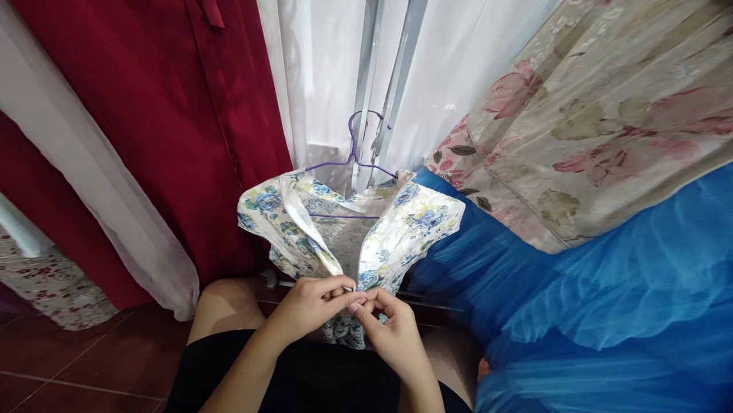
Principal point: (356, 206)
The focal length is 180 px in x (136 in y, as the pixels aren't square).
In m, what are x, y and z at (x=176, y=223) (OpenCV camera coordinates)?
(-0.358, 0.044, 0.364)

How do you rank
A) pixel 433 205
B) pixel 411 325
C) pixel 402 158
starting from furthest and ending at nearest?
pixel 402 158, pixel 433 205, pixel 411 325

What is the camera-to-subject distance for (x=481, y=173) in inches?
14.80

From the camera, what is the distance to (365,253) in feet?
0.881

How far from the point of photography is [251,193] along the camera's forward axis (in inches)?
12.35

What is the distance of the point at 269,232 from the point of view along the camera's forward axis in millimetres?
336

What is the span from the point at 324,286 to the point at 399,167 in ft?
1.647

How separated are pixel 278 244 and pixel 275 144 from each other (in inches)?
13.68

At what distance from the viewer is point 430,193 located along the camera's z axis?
30.4 centimetres

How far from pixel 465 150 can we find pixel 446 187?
12.0cm

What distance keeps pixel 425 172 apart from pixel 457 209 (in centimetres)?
21.9

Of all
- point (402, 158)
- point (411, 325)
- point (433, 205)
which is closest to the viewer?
point (411, 325)

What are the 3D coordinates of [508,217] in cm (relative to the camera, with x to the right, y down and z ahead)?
(26.2, 2.5, 31.5)

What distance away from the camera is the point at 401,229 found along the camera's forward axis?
0.937 ft

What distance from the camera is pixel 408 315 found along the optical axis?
0.789ft

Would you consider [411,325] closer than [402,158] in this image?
Yes

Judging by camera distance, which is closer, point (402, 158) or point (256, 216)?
point (256, 216)

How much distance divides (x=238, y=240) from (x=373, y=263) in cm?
48.4

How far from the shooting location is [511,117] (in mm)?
366

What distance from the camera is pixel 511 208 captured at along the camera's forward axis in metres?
0.314

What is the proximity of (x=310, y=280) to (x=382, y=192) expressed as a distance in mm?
216

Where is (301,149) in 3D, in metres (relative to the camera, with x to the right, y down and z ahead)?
(-0.164, -0.226, 0.553)

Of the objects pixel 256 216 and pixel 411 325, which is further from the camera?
pixel 256 216
